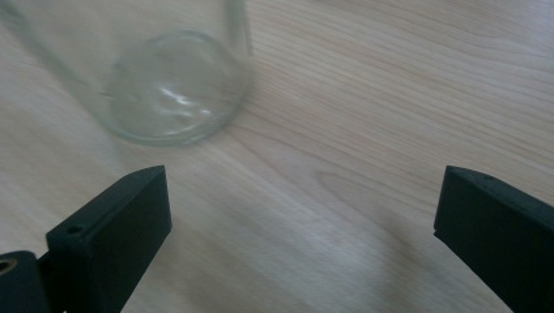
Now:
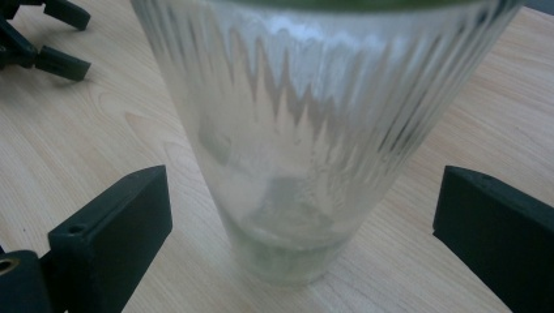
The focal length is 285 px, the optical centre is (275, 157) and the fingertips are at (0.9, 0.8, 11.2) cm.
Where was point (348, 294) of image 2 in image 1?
[266, 147]
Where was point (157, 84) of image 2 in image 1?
out of view
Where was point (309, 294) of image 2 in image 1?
[205, 153]
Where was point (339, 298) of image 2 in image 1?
[254, 154]
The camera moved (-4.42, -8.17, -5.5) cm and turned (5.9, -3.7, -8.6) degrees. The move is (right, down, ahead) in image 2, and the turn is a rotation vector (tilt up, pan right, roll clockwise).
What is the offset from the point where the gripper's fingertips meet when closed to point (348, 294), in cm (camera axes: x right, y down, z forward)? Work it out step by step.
Match in image 1: (266, 147)
Lens distortion: small
Without the rotation = (266, 147) rotated by (-5.9, 3.7, 8.6) degrees = (284, 176)
Parallax in y = 176 - 294 = -118 px
Pixels from centre = 176 - 157 = 19 px
Depth = (focal length * move down - pixels from centre * move ahead) / parallax = (285 * (-8.17) - 19 * (-5.5)) / (-118) = (-2328.45 - (-104.5)) / (-118) = -2223.95 / (-118) = 18.8 cm
Right of the camera = (x - centre x) * depth / focal length = (348 - 275) * 18.8 / 285 = 4.8 cm
Down from the camera = (y - centre y) * depth / focal length = (294 - 157) * 18.8 / 285 = 9.0 cm
From the fingertips = (right, down, depth) - fingertips = (4.8, 9.0, 18.8) - (0.9, 0.8, 11.2) = (3.9, 8.2, 7.6) cm
Is that point where the fingertips would close? no
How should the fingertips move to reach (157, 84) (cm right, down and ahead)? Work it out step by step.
Match in image 1: out of view, so can't triangulate
Depth ≈ 29.4 cm
Right of the camera = (x - centre x) * depth / focal length = (157 - 275) * 29.4 / 285 = -12.2 cm
Down from the camera = (y - centre y) * depth / focal length = (84 - 157) * 29.4 / 285 = -7.5 cm
From the fingertips = (right, down, depth) - fingertips = (-12.2, -7.5, 29.4) - (0.9, 0.8, 11.2) = (-13.1, -8.3, 18.2) cm
Is that point where the fingertips would close? no
